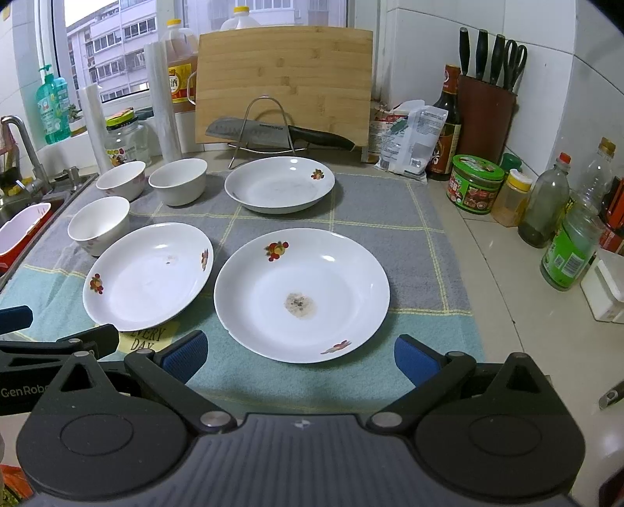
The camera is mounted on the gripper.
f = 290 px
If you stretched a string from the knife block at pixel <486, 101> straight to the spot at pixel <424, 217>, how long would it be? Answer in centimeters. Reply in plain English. Close to 28.3 cm.
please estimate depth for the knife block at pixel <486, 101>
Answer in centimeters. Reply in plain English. 40.6 cm or so.
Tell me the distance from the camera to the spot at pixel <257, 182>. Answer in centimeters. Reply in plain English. I'd say 50.2 cm.
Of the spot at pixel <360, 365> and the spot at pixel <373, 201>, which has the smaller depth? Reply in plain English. The spot at pixel <360, 365>, I think.
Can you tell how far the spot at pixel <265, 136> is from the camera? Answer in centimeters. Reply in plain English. Close to 52.3 cm.
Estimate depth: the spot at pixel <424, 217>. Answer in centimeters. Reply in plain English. It's about 43.9 cm away.
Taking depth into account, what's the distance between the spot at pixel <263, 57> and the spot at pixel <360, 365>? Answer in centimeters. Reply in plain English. It's about 55.7 cm.
